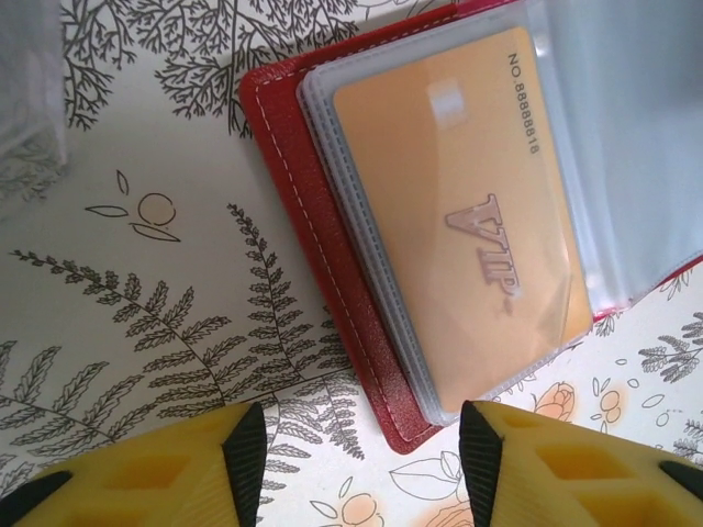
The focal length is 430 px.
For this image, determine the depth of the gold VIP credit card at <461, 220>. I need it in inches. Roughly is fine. About 4 inches
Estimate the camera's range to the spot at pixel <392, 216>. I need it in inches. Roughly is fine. About 4 inches
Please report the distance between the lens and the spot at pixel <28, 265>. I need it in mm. About 87 millimeters
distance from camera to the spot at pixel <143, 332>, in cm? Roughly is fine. About 10 centimeters
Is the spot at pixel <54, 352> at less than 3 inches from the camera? No
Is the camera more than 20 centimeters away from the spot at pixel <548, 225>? No
